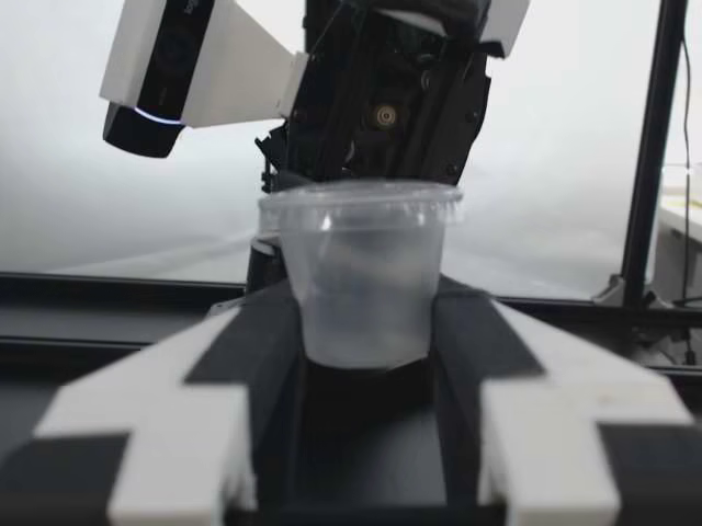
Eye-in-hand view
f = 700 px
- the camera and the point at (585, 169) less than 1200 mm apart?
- yes
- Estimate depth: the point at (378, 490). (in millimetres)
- 397 mm
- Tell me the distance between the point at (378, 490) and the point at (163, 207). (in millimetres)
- 548 mm
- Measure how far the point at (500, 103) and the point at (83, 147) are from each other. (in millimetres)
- 481 mm
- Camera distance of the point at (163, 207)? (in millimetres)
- 841 mm
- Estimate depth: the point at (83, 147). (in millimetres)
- 810 mm
